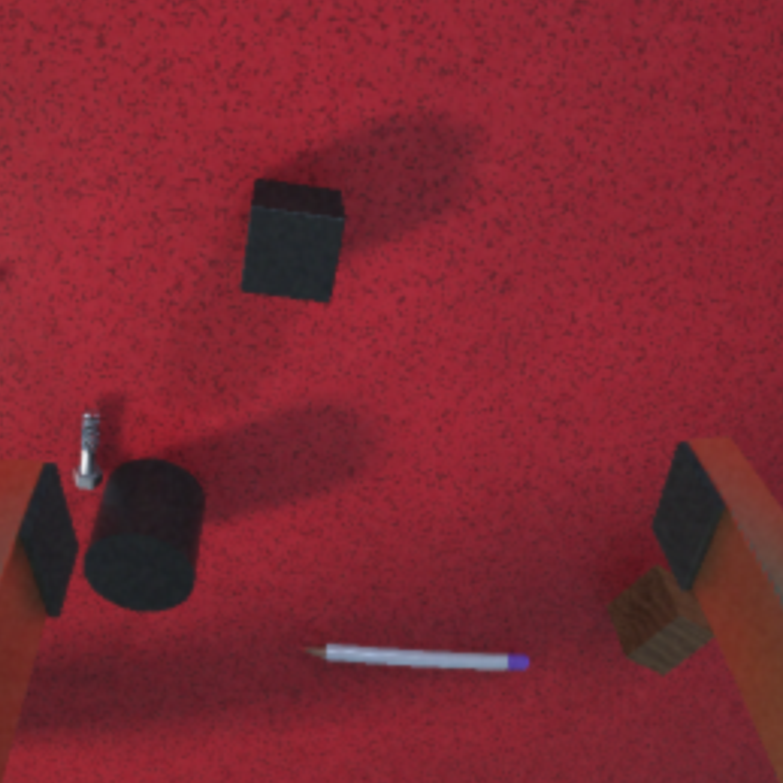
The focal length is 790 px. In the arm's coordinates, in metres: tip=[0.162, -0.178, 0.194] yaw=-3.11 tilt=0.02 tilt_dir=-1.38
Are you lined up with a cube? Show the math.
Cube: at (291, 240)
Going straight down, the gripper lands at: (339, 227)
Error right in the picture ~ -0.013 m
Error up in the picture ~ -0.004 m
Picture right, in the arm's axes = (cos(yaw), sin(yaw)) = (cos(-3.11), sin(-3.11)) = (-1.000, -0.032)
Picture up, in the arm's axes = (-sin(yaw), cos(yaw)) = (0.032, -1.000)
Move = error right * picture right + error up * picture up = -0.013 * (-1.000, -0.032) + (-0.004) * (0.032, -1.000) = (0.013, 0.004) m
New position = tip + move = (0.162, -0.178) + (0.013, 0.004) = (0.175, -0.174) m
Length of the move = sqrt(0.013**2 + 0.004**2) = 0.014 m
Lined up (within 0.02 m)? 0.014 < 0.02, so yes
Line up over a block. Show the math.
Block: at (660, 621)
Going straight down, the gripper lands at: (339, 227)
Error right in the picture ~ 0.139 m
Error up in the picture ~ -0.176 m
Picture right, in the arm's axes = (cos(yaw), sin(yaw)) = (cos(-3.11), sin(-3.11)) = (-1.000, -0.032)
Picture up, in the arm's axes = (-sin(yaw), cos(yaw)) = (0.032, -1.000)
Move = error right * picture right + error up * picture up = 0.139 * (-1.000, -0.032) + (-0.176) * (0.032, -1.000) = (-0.145, 0.172) m
New position = tip + move = (0.162, -0.178) + (-0.145, 0.172) = (0.017, -0.006) m
Length of the move = sqrt((-0.145)**2 + 0.172**2) = 0.225 m
Lined up already (within 0.02 m)? 0.225 >= 0.02, so no
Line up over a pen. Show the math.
Pen: at (418, 657)
Going straight down, the gripper lands at: (339, 227)
Error right in the picture ~ 0.038 m
Error up in the picture ~ -0.213 m
Picture right, in the arm's axes = (cos(yaw), sin(yaw)) = (cos(-3.11), sin(-3.11)) = (-1.000, -0.032)
Picture up, in the arm's axes = (-sin(yaw), cos(yaw)) = (0.032, -1.000)
Move = error right * picture right + error up * picture up = 0.038 * (-1.000, -0.032) + (-0.213) * (0.032, -1.000) = (-0.045, 0.212) m
New position = tip + move = (0.162, -0.178) + (-0.045, 0.212) = (0.117, 0.034) m
Length of the move = sqrt((-0.045)**2 + 0.212**2) = 0.217 m
Lined up already (within 0.02 m)? 0.217 >= 0.02, so no
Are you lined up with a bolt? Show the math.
Bolt: at (89, 451)
Going straight down, the gripper lands at: (339, 227)
Error right in the picture ~ -0.088 m
Error up in the picture ~ -0.090 m
Picture right, in the arm's axes = (cos(yaw), sin(yaw)) = (cos(-3.11), sin(-3.11)) = (-1.000, -0.032)
Picture up, in the arm's axes = (-sin(yaw), cos(yaw)) = (0.032, -1.000)
Move = error right * picture right + error up * picture up = -0.088 * (-1.000, -0.032) + (-0.090) * (0.032, -1.000) = (0.085, 0.093) m
New position = tip + move = (0.162, -0.178) + (0.085, 0.093) = (0.247, -0.085) m
Length of the move = sqrt(0.085**2 + 0.093**2) = 0.126 m
Lined up (within 0.02 m)? 0.126 >= 0.02, so no
